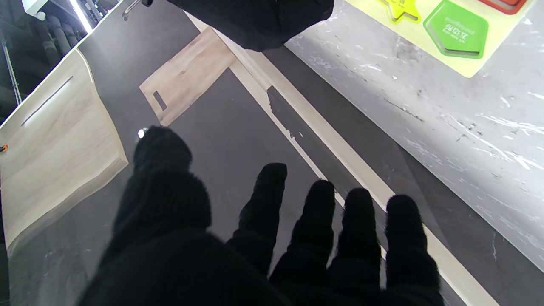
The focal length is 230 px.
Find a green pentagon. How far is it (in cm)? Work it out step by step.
Pixel: (456, 29)
Opposite edges: (427, 17), (484, 47)
Span in pixels = sqrt((484 - 427)^2 + (47 - 17)^2) = 64 px
Actual span: about 4.6 cm
Depth = focal length * actual span / span in pixels = 230 * 4.6 / 64 = 16.5 cm
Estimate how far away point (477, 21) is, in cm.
14.9
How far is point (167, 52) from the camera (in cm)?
74.4
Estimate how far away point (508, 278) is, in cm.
36.4
